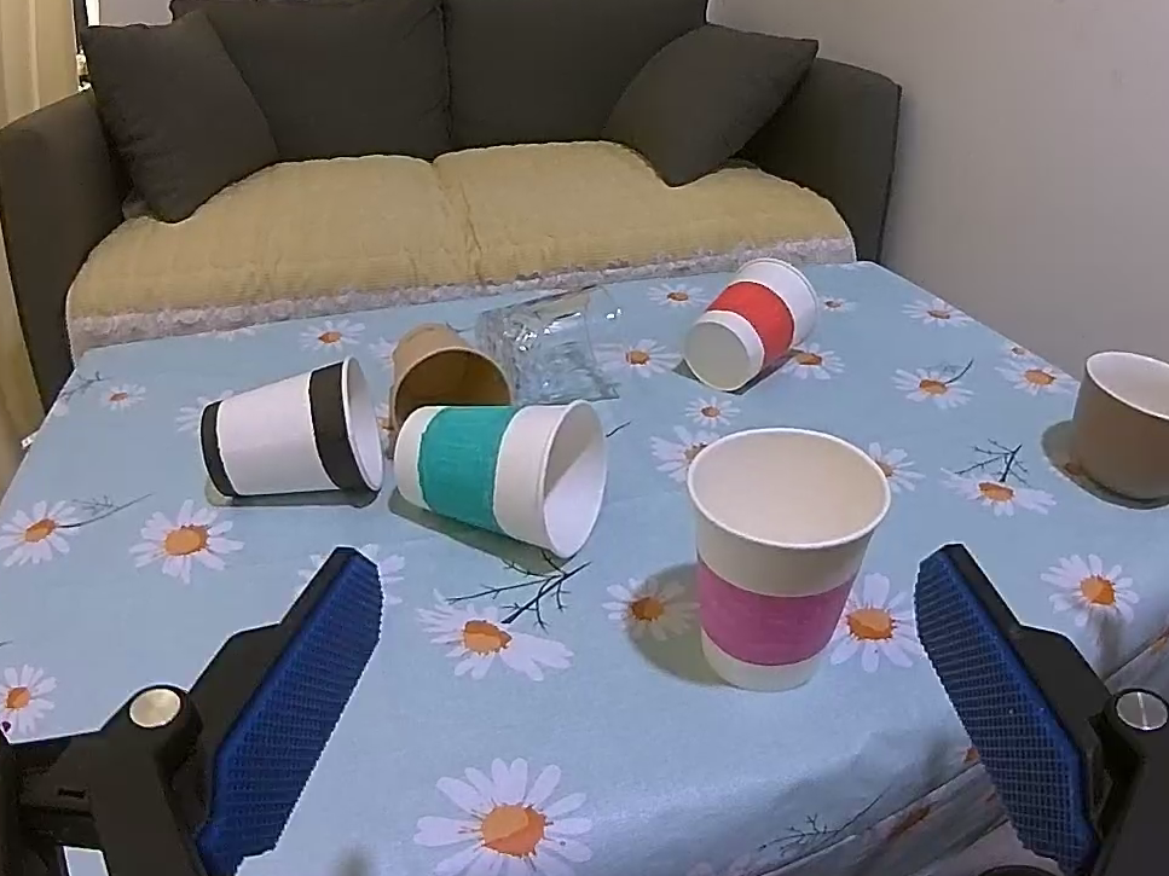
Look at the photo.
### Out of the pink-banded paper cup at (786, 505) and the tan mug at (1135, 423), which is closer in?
The pink-banded paper cup

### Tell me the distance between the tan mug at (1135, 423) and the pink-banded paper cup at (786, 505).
0.256 m

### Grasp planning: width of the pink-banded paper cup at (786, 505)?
0.061 m

